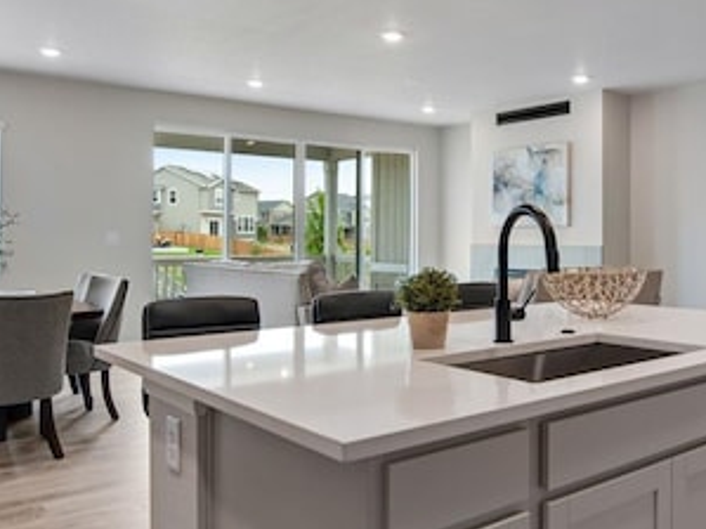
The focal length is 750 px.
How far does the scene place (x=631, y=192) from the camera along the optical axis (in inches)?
292

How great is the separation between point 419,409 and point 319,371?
411 millimetres

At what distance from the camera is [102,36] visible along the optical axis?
5.60m

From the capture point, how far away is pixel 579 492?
1439 millimetres

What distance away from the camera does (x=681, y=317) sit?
252cm

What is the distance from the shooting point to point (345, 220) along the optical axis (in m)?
9.25

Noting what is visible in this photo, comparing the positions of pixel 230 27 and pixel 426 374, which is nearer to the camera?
pixel 426 374

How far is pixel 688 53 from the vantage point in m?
5.59

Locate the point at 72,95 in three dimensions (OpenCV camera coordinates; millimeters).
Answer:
(-2554, -1564, 7321)

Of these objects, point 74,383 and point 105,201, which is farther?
point 105,201

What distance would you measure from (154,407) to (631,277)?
1.47m

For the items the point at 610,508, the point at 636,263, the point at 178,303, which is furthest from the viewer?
the point at 636,263

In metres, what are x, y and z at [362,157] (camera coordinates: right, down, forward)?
(0.15, -1.33, 9.35)

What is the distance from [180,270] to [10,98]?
7.07 ft

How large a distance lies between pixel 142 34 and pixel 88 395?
2522mm

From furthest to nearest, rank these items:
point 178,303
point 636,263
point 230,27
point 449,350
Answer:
1. point 636,263
2. point 230,27
3. point 178,303
4. point 449,350

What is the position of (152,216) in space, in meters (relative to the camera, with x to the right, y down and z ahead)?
(-1.96, -0.48, 7.78)

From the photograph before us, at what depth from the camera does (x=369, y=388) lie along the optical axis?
4.82 feet

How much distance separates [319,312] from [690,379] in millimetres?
1434

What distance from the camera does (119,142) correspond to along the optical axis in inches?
298

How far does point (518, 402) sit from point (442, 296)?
2.17 feet

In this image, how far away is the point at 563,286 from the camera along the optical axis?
233 centimetres

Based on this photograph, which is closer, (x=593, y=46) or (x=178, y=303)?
(x=178, y=303)
